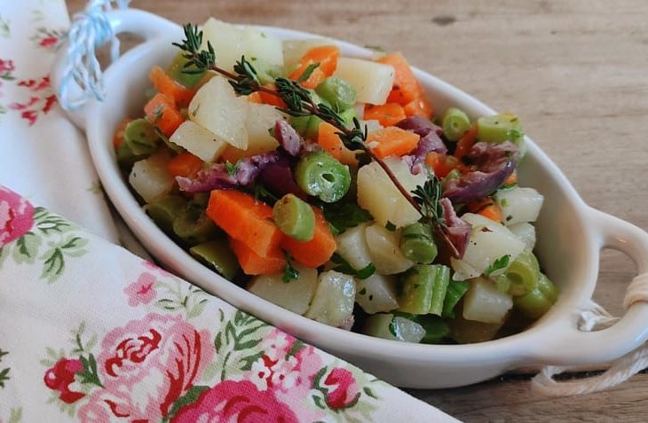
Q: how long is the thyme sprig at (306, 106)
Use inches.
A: Approximately 3.3in.
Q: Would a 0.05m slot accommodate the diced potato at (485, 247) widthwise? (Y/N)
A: Y
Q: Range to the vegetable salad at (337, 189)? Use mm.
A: Its depth is about 286mm.
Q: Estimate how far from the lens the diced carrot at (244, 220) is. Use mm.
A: The depth is 279mm.
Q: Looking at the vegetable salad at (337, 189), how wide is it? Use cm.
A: It measures about 7.5cm.
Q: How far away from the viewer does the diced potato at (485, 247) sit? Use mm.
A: Depth: 287mm.
